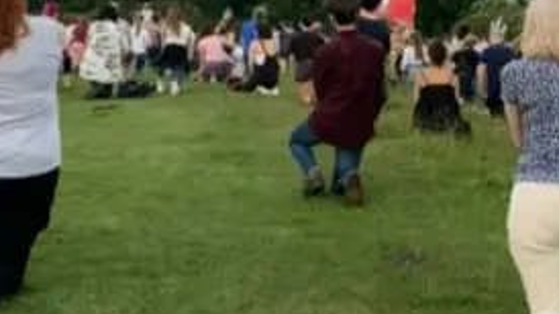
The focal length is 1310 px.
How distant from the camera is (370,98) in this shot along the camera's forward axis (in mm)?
11158

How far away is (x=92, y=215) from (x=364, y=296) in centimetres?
344

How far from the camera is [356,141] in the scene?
433 inches

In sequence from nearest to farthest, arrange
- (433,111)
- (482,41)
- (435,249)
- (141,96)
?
(435,249) < (433,111) < (141,96) < (482,41)

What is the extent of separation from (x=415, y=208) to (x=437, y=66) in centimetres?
604

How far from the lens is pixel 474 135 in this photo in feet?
51.4

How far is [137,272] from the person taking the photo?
26.4 ft

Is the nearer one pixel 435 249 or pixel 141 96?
pixel 435 249

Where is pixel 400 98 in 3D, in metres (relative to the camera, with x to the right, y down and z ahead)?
(2.14, -1.02, 23.04)

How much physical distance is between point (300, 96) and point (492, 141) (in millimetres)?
6611

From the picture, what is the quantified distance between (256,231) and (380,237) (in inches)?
35.4

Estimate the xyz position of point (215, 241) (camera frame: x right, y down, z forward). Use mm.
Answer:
(-434, 574, 8998)

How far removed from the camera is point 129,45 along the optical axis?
26244mm

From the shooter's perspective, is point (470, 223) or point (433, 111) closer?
point (470, 223)

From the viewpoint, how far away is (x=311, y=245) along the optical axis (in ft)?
29.2

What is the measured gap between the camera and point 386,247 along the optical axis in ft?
29.0

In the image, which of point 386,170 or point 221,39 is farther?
point 221,39

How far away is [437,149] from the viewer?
13993 millimetres

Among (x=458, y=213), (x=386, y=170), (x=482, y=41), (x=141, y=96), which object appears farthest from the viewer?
(x=482, y=41)

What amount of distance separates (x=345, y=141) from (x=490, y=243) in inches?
85.4

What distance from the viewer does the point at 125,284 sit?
25.2ft

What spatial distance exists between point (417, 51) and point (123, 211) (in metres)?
17.8

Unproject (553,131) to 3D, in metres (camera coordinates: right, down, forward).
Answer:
(1.33, -0.12, 6.29)
